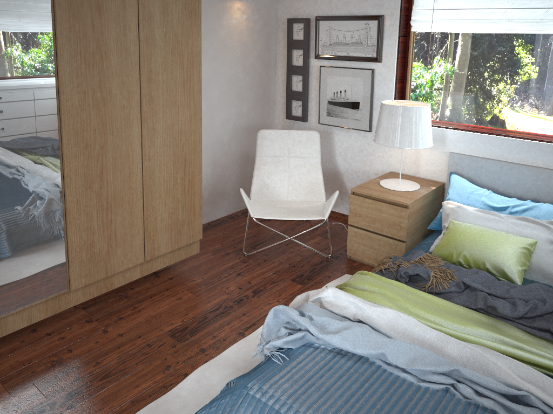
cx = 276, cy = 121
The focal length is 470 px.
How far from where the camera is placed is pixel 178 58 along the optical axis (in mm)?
2725

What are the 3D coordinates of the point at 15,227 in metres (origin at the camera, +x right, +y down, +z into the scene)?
(-1.19, 0.49, 2.16)

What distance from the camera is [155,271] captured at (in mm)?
3077

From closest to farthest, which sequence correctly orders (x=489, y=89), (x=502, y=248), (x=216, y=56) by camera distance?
1. (x=502, y=248)
2. (x=489, y=89)
3. (x=216, y=56)

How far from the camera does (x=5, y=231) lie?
2.12 metres

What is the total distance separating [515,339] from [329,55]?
2.55m

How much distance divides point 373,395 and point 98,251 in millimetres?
1555

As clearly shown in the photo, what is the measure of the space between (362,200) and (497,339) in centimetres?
140

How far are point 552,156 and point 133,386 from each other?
2706mm

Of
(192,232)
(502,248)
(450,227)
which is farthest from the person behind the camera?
(192,232)

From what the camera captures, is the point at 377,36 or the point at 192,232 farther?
the point at 377,36

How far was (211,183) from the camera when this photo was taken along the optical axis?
389 centimetres

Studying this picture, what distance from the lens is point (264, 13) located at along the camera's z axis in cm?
412

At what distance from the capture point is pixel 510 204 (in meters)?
2.91

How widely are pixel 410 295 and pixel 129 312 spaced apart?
152 cm

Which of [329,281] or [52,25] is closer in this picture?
[52,25]

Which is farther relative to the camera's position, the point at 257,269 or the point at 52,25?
the point at 257,269

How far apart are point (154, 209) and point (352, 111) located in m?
1.83

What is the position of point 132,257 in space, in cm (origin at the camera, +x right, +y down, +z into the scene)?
(-81, 77, 265)

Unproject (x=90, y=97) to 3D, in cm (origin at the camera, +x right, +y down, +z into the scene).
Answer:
(-92, -12, 234)

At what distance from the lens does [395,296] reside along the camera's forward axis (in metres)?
2.10

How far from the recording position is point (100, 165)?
7.97 ft

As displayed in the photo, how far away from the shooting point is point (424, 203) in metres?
3.17
